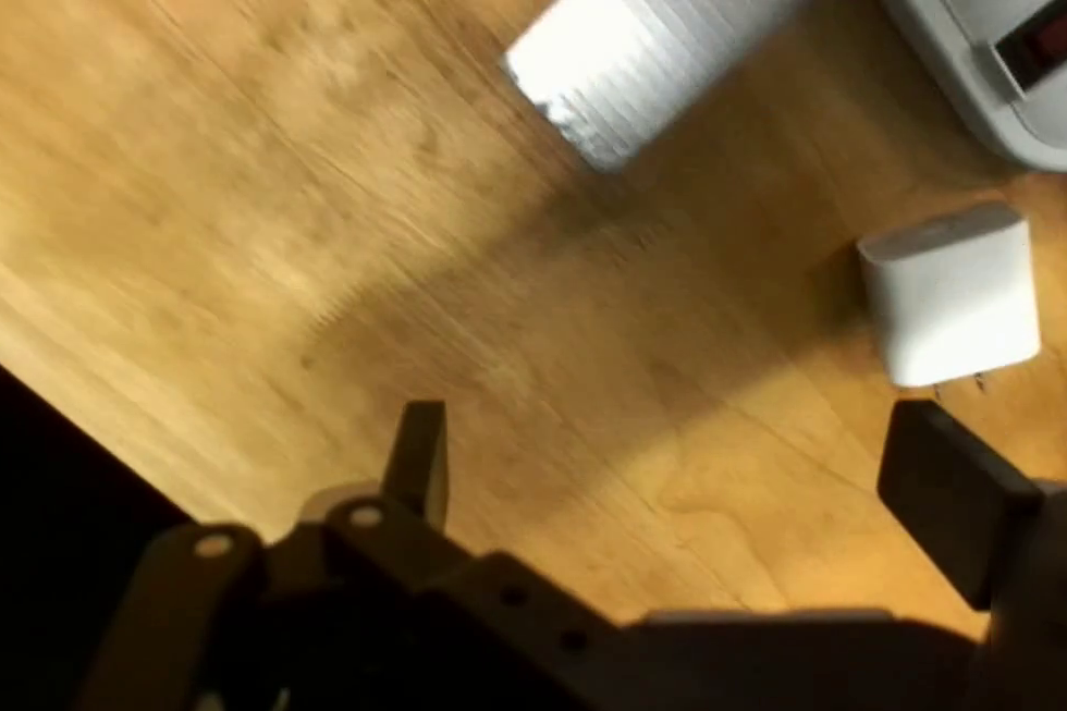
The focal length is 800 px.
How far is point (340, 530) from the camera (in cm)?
10.9
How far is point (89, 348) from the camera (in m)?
0.292
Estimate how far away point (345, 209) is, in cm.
25.7
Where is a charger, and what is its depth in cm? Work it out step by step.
Position in the image: (948, 268)
Edges: (936, 217), (975, 374)
Span in the image = √((975 - 936)² + (374 - 217)²) = 162 px
Physical span ≈ 4.7 cm
Depth = focal length · physical span / span in the image = 800 · 4.7 / 162 = 23.2 cm
